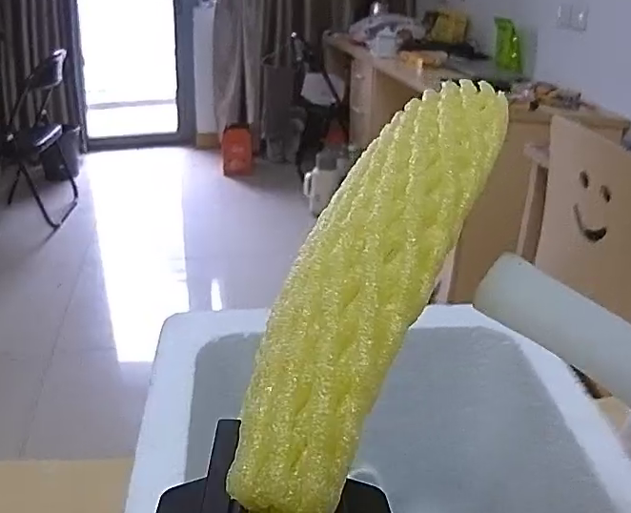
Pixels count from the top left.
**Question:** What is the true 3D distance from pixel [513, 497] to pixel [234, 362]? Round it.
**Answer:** 5 in

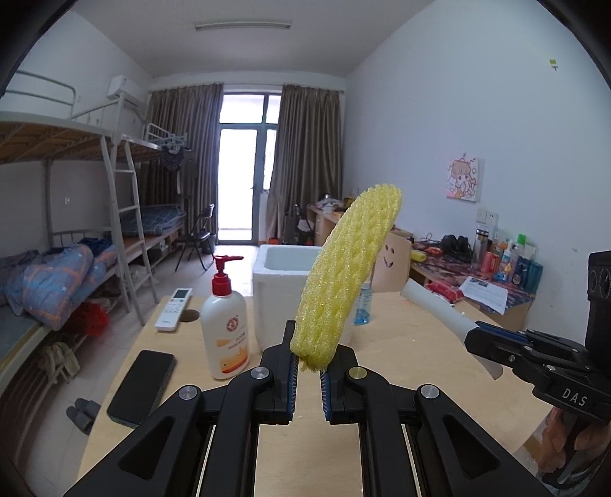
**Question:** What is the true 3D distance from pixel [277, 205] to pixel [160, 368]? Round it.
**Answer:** 133 in

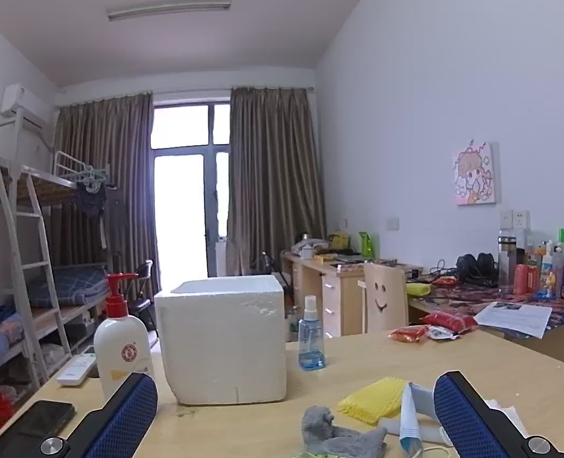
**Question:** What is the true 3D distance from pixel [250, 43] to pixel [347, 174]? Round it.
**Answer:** 74 in

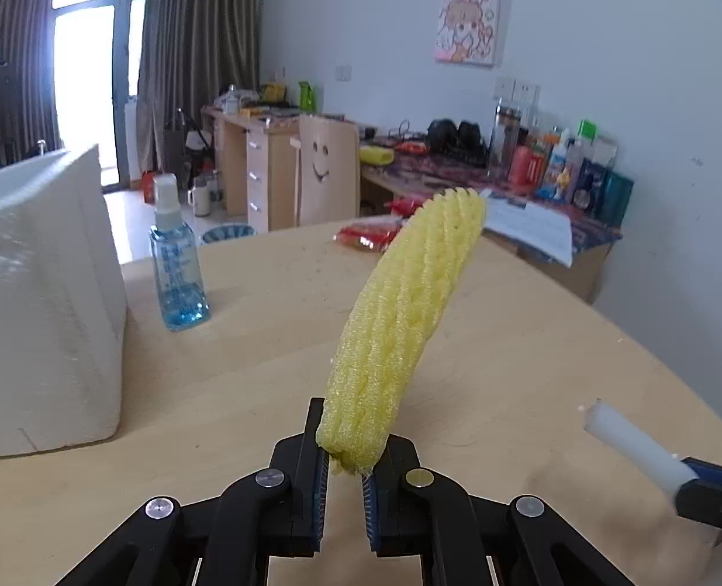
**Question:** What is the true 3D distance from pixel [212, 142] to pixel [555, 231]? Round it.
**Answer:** 100 in

